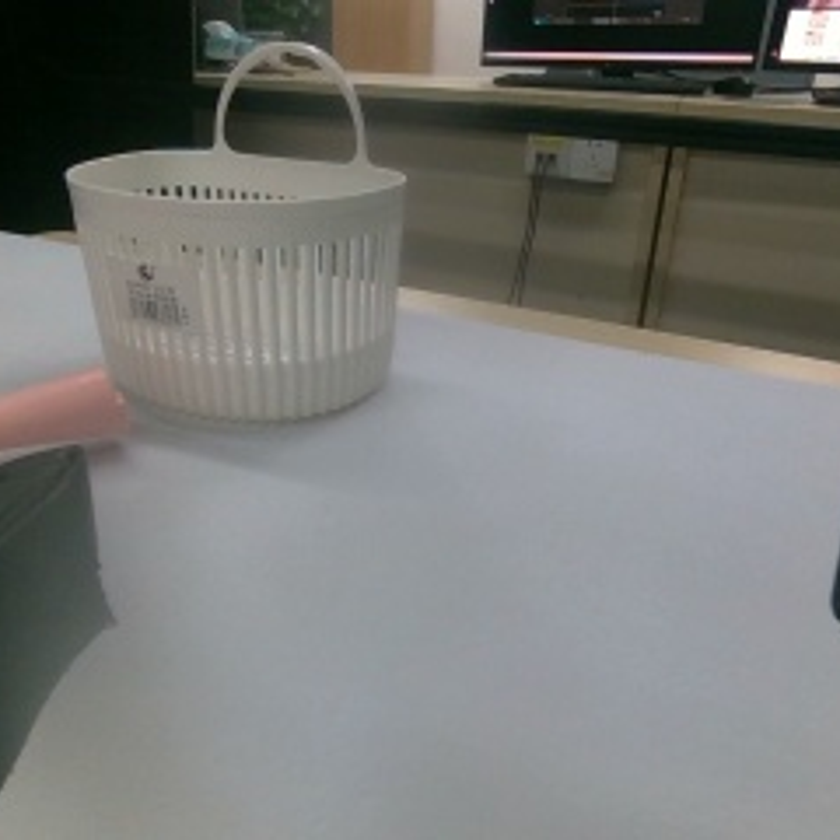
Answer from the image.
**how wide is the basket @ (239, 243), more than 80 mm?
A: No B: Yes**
B

